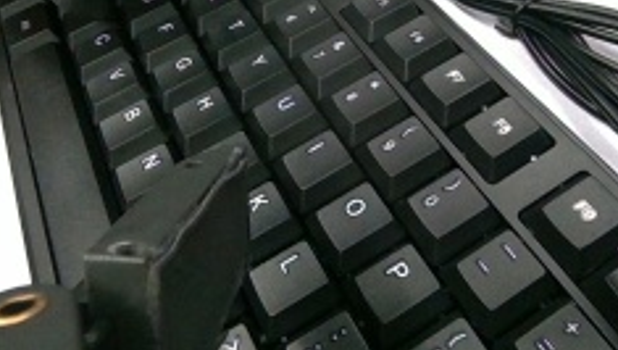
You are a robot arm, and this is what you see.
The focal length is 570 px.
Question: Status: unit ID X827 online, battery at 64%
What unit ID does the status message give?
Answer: X827

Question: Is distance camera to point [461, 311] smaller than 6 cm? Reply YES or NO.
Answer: NO

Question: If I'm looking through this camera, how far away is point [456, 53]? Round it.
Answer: It's about 15 cm away.

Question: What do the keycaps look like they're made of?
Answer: They seem to be made of black plastic.

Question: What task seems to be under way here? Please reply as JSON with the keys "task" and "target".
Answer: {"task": "reaching toward or pressing a key", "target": "keyboard"}

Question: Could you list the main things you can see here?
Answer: keyboard, black cable, gripper

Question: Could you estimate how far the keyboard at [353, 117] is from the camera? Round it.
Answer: Estimated at 14 cm.

